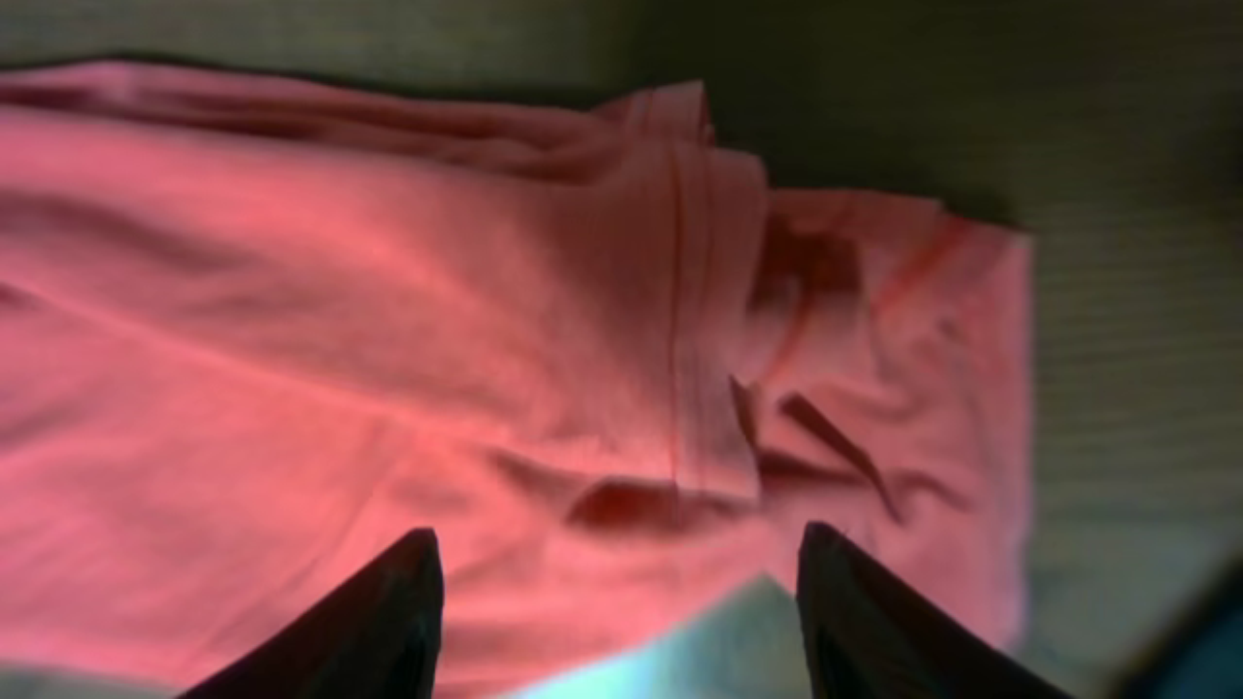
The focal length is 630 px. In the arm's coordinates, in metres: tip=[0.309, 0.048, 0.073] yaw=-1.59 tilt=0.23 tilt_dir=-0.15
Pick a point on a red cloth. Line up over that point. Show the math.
Red cloth: pixel (385, 313)
Where the gripper would land: (608, 425)
Error right in the image ~ -0.060 m
Error up in the image ~ 0.028 m
Image right, in the arm's axes = (cos(yaw), sin(yaw)) = (cos(-1.59), sin(-1.59)) = (-0.019, -1.000)
Image up, in the arm's axes = (-sin(yaw), cos(yaw)) = (1.000, -0.019)
Move = error right * image right + error up * image up = -0.060 * (-0.019, -1.000) + 0.028 * (1.000, -0.019) = (0.029, 0.059) m
Target = tip + move = (0.309, 0.048) + (0.029, 0.059) = (0.338, 0.107) m
Distance to move = sqrt(0.029**2 + 0.059**2) = 0.066 m
Already lined up (within 0.02 m)? 0.066 >= 0.02, so no
